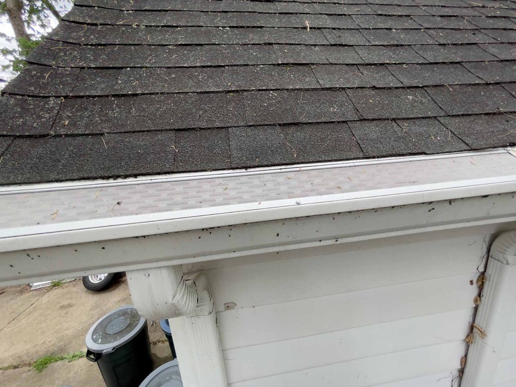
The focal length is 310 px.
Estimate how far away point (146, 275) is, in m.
0.771
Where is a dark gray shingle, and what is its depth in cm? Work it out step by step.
Pixel: (394, 104)
Edge pixels: (349, 98), (444, 112)
Size in pixels = sqrt((444 - 349)^2 + (112 - 98)^2) = 96 px
Real size: about 32.4 cm
Distance = focal length * real size / size in pixels = 310 * 32.4 / 96 = 104.6 cm
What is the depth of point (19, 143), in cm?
85.1
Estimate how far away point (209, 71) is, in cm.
108.9
